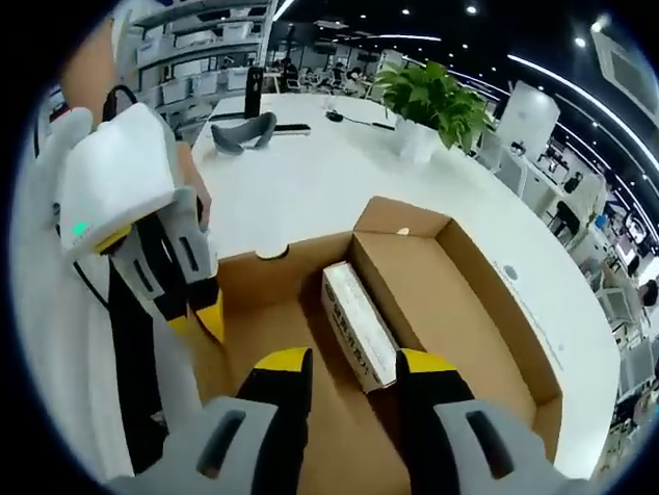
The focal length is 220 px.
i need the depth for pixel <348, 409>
168 millimetres
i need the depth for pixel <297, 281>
219 millimetres
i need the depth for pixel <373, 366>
144 millimetres
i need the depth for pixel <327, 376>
190 millimetres
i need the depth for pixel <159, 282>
122 millimetres
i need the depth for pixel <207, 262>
135 millimetres
